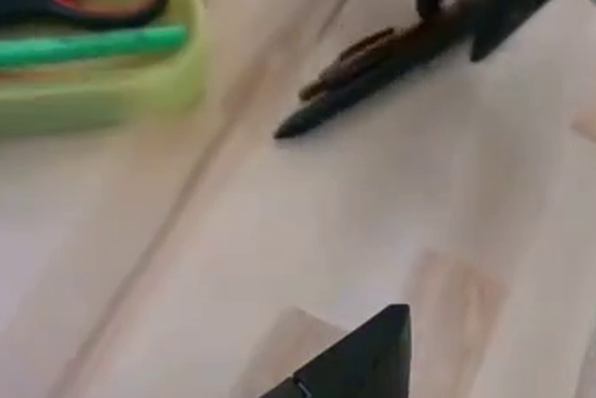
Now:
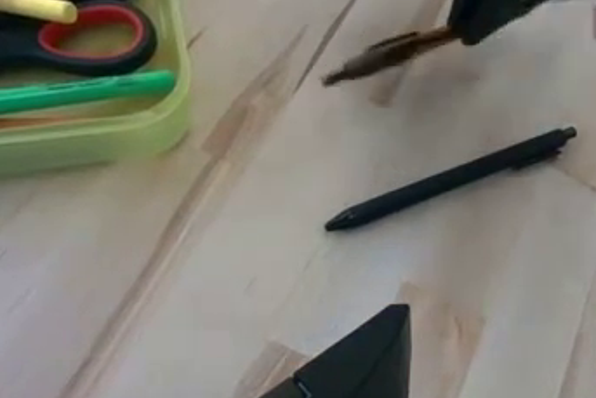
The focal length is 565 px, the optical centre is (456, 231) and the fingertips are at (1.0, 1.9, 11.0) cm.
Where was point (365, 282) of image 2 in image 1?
[386, 249]
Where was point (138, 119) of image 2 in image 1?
[149, 75]
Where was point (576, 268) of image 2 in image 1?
out of view
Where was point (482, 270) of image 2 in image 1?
[505, 238]
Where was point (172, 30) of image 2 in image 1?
out of view
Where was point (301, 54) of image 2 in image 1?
[319, 12]
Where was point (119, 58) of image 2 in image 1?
[130, 12]
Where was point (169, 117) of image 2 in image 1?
[181, 74]
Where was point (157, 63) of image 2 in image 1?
[169, 18]
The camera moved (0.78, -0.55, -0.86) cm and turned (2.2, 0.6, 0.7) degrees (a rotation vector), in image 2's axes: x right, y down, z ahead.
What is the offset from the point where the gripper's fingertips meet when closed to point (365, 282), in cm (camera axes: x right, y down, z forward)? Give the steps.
Match in image 1: (386, 249)
Lens distortion: small
With the camera's turn undone = (386, 249) rotated by (-2.2, -0.6, -0.7) degrees = (380, 272)
Shift in x = 380 - 365 = 15 px
Pixels from centre = 380 - 456 = -76 px
Depth = (focal length * move right - pixels from centre * move ahead) / shift = (565 * 0.78 - (-76) * (-0.86)) / 15 = (440.7 - 65.36) / 15 = 375.34 / 15 = 25.0 cm
Right of the camera = (x - centre x) * depth / focal length = (365 - 456) * 25.0 / 565 = -4.0 cm
Down from the camera = (y - centre y) * depth / focal length = (282 - 231) * 25.0 / 565 = 2.3 cm
From the fingertips = (right, down, depth) - fingertips = (-4.0, 2.3, 25.0) - (1.0, 1.9, 11.0) = (-5.0, 0.4, 14.0) cm
Between the fingers? no
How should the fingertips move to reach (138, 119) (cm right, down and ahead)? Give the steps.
Match in image 1: (149, 75)
Lens distortion: small
With the camera's turn undone = (149, 75) rotated by (-2.2, -0.6, -0.7) degrees = (143, 101)
Shift in y = 101 - 119 = -18 px
Pixels from centre = 101 - 231 = -130 px
Depth = (focal length * move down - pixels from centre * move ahead) / shift = (565 * (-0.55) - (-130) * (-0.86)) / (-18) = (-310.75 - 111.8) / (-18) = -422.55 / (-18) = 23.5 cm
Right of the camera: about -13.4 cm
Down from the camera: about -4.7 cm
From the fingertips = (right, down, depth) - fingertips = (-13.4, -4.7, 23.5) - (1.0, 1.9, 11.0) = (-14.4, -6.6, 12.5) cm
Between the fingers? no
